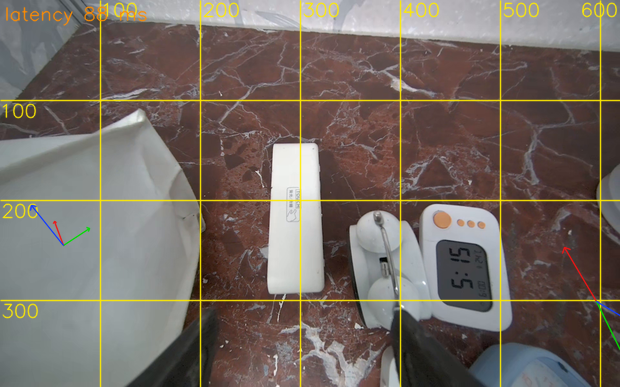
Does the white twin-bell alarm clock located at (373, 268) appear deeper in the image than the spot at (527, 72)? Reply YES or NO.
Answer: NO
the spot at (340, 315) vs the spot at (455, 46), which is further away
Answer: spot at (455, 46)
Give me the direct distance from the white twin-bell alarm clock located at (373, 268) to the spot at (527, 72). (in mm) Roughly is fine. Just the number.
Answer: 381
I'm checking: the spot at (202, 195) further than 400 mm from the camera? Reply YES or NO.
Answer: NO
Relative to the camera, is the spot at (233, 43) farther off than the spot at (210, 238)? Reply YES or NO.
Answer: YES
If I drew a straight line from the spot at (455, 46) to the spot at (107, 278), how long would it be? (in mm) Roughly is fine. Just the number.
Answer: 504
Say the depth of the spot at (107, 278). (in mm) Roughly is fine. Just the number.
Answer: 143
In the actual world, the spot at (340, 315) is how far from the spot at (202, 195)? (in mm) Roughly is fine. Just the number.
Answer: 217
